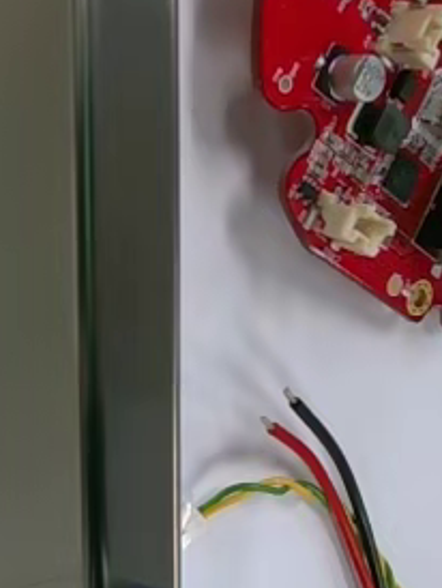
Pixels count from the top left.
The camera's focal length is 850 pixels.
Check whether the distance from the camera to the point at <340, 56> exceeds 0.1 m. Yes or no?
Yes.
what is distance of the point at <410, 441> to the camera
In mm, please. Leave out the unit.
208
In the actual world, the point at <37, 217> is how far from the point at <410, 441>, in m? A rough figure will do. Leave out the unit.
0.11
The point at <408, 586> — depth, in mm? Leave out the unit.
218
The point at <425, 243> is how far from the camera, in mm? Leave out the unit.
174
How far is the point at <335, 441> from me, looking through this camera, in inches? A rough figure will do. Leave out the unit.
8
